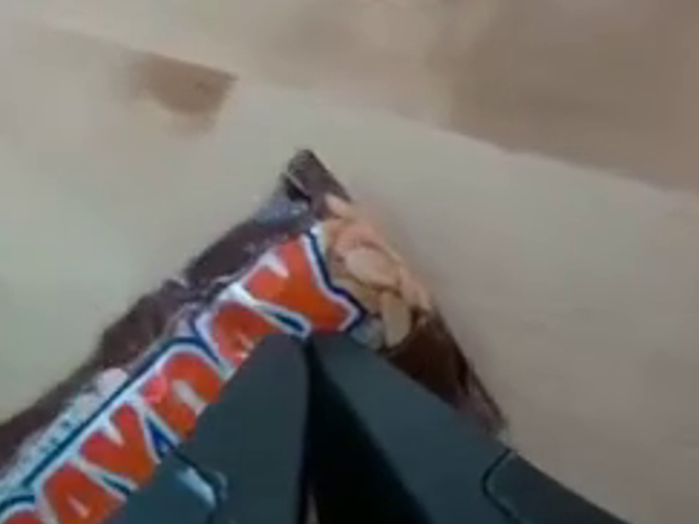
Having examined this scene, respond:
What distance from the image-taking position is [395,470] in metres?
0.075

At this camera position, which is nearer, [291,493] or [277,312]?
[291,493]

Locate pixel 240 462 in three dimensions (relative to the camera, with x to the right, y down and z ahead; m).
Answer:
(-0.009, 0.016, 0.074)

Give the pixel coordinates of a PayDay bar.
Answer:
(188, 390)

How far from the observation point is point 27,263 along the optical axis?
15.2 cm

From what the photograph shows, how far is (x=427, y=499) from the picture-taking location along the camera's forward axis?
0.228 ft

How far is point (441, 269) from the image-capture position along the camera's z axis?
0.431ft

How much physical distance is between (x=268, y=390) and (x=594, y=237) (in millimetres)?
57

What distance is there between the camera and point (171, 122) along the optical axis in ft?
0.501

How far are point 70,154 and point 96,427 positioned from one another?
6.3 centimetres

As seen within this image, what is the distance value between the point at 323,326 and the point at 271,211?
18mm

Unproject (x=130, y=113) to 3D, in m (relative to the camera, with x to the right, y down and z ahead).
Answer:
(-0.037, -0.025, 0.156)

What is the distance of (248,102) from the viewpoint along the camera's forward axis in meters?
0.150

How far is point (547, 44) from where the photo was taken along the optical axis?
0.138 m

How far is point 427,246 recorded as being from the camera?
0.133m

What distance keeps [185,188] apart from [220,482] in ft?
0.277

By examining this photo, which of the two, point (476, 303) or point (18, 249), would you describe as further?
point (18, 249)

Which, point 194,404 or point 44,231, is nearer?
point 194,404
